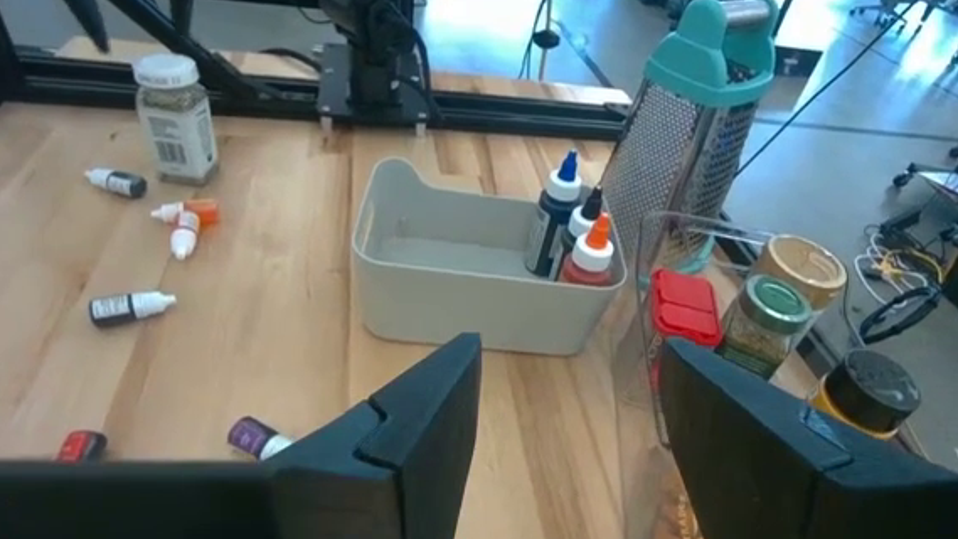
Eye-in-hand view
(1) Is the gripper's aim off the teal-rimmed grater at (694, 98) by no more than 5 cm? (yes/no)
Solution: no
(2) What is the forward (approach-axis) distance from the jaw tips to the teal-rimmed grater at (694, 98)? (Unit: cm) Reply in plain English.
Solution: The teal-rimmed grater at (694, 98): 35.0 cm.
